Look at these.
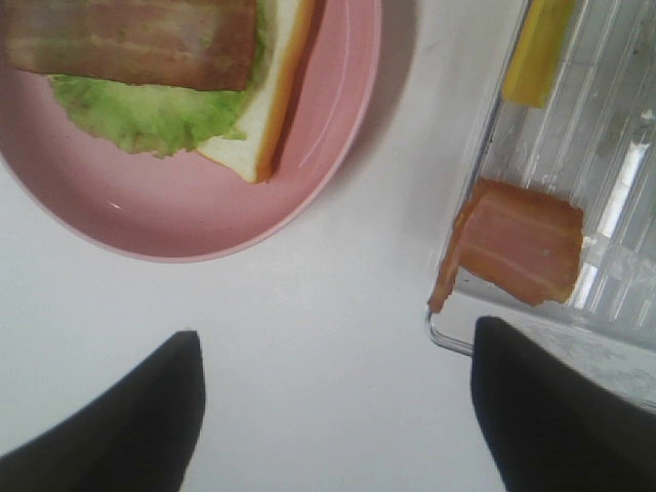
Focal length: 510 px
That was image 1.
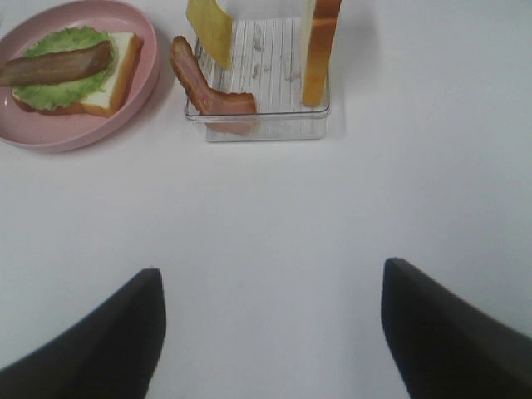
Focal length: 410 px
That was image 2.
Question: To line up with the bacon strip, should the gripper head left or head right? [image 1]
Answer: right

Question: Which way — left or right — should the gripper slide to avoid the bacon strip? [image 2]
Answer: right

